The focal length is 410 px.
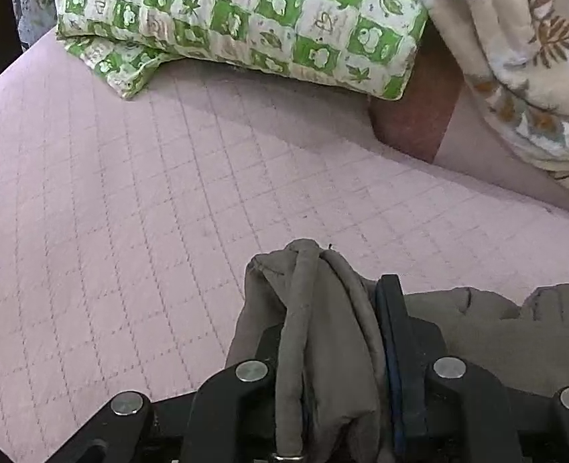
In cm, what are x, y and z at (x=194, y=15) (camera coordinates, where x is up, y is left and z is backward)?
(22.1, 10.3, -38.5)

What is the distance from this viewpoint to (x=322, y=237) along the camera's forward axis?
1.333ft

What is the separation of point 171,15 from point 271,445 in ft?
1.431

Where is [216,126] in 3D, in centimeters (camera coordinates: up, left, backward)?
(11.8, 8.0, -45.8)

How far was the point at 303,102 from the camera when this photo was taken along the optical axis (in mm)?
497

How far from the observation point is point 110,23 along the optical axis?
1.413 feet

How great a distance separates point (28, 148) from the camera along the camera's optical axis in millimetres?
416

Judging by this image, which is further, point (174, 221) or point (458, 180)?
point (458, 180)

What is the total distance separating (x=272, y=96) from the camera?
49.0 cm

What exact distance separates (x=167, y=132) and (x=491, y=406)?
441 millimetres

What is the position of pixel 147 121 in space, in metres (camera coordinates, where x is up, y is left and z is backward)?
(0.123, 0.163, -0.452)

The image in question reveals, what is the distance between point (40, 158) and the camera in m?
0.412

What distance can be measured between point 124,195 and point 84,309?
0.126 m

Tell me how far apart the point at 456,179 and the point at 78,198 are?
442 mm

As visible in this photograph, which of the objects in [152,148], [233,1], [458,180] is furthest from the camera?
[458,180]

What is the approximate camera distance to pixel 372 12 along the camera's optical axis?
33.2 cm

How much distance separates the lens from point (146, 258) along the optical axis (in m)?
0.366

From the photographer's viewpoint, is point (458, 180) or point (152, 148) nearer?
point (152, 148)

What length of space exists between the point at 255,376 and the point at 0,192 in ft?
1.428

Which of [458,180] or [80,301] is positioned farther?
[458,180]

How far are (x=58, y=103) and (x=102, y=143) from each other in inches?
4.10

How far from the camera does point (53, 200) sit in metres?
0.387

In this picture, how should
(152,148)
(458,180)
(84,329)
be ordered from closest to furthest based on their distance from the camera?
(84,329) → (152,148) → (458,180)
